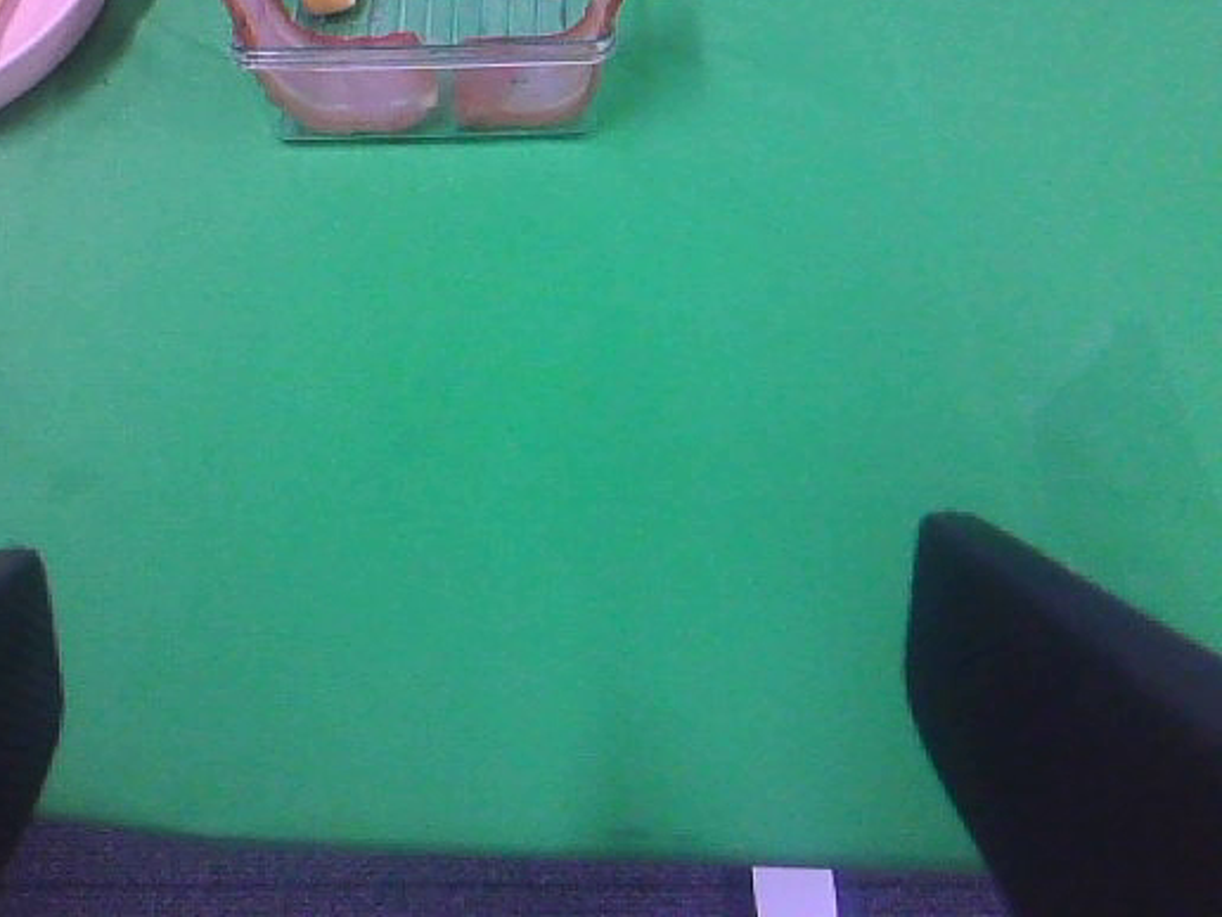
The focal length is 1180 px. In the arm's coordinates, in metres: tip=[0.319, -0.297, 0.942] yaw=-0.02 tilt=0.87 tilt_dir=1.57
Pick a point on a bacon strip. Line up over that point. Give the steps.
Bacon strip: at (339, 100)
Going straight down, the gripper lands at: (459, 824)
Error right in the picture ≈ -0.042 m
Error up in the picture ≈ 0.234 m
Picture right, in the arm's axes = (cos(yaw), sin(yaw)) = (cos(-0.02), sin(-0.02)) = (1.000, -0.020)
Picture up, in the arm's axes = (-sin(yaw), cos(yaw)) = (0.020, 1.000)
Move = error right * picture right + error up * picture up = -0.042 * (1.000, -0.020) + 0.234 * (0.020, 1.000) = (-0.037, 0.235) m
Goal = tip + move = (0.319, -0.297) + (-0.037, 0.235) = (0.282, -0.062) m
Distance to move = sqrt((-0.037)^2 + 0.235^2) = 0.238 m
Lined up to begin with (within 0.02 m)? 0.238 >= 0.02, so no
